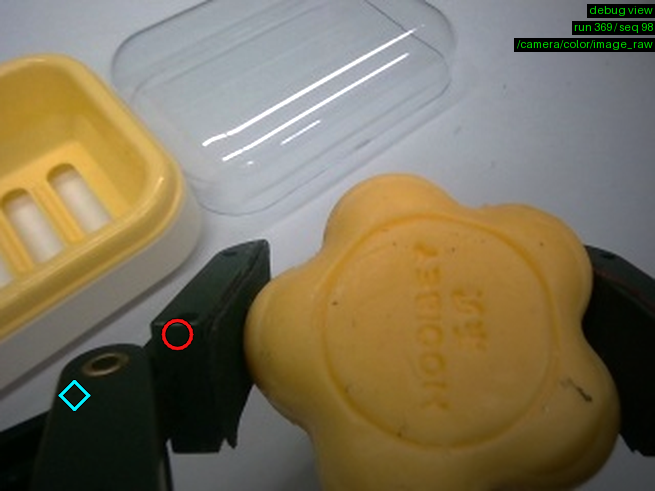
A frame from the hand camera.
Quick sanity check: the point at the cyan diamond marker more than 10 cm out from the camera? Nope.
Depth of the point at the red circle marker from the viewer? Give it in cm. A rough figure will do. 7
